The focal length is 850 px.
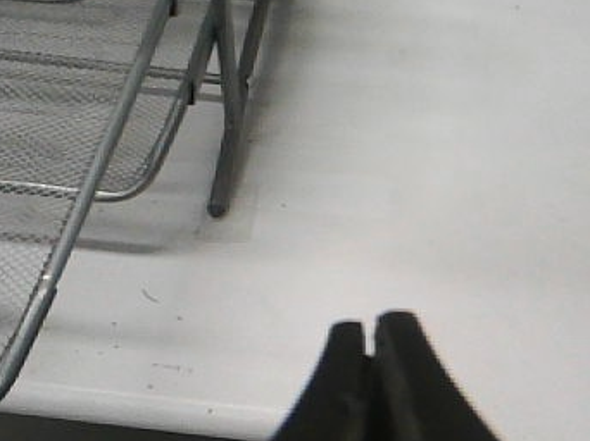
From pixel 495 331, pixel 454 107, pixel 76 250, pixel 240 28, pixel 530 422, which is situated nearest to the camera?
pixel 530 422

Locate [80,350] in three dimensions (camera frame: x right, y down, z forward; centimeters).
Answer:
(-10.5, 6.3, 43.9)

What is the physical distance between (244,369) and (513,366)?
132mm

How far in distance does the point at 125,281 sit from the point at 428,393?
1.261 ft

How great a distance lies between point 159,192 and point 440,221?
161mm

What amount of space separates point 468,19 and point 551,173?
0.457 ft

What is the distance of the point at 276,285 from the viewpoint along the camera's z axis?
454 millimetres

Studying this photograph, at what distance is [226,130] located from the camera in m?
0.500

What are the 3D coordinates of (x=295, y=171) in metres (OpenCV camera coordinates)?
(0.000, -0.029, 0.497)

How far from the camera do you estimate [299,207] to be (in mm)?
482

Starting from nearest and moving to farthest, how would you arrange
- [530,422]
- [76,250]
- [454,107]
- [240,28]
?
[530,422], [76,250], [454,107], [240,28]

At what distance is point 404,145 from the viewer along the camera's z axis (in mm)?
505

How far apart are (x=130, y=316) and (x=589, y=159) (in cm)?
27.4

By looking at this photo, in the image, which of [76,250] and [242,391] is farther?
[76,250]

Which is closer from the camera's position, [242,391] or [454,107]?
[242,391]

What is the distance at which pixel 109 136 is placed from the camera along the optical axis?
358 mm

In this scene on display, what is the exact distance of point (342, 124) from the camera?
1.696ft

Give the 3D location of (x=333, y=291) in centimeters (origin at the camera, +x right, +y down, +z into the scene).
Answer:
(2.1, 3.7, 45.0)

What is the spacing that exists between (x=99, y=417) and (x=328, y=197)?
16.6 centimetres

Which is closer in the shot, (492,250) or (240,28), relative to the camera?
(492,250)

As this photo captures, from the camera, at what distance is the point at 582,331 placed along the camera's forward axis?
427 mm

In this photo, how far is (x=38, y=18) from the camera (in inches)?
22.49

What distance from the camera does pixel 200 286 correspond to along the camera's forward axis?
17.95 inches
